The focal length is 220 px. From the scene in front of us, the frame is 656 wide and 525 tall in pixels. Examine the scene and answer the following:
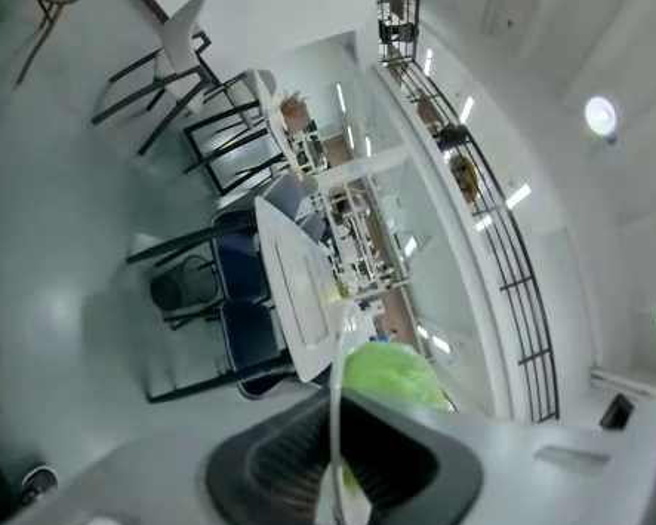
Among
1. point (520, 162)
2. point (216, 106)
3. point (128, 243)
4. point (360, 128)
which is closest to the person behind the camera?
point (128, 243)

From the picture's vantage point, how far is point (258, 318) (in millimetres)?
1066

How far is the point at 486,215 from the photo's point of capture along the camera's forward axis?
3.407 m

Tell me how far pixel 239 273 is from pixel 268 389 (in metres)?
0.568

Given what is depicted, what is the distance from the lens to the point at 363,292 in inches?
138.07

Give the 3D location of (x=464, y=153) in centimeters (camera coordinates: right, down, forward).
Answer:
(258.6, -212.4, 370.2)

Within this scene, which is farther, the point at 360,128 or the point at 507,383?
the point at 360,128

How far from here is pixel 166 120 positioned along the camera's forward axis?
98.9 centimetres

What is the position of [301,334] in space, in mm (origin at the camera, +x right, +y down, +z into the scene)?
(-88, 237, 708)

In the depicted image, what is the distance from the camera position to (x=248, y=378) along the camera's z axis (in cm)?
67.6

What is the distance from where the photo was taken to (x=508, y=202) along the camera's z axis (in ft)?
10.966

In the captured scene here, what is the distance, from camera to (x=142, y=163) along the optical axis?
3.680 ft

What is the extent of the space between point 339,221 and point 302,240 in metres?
2.978

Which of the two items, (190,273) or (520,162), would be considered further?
(520,162)

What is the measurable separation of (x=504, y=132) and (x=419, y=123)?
1.826 metres

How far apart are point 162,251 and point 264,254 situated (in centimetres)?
57.7

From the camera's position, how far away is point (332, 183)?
3892 millimetres
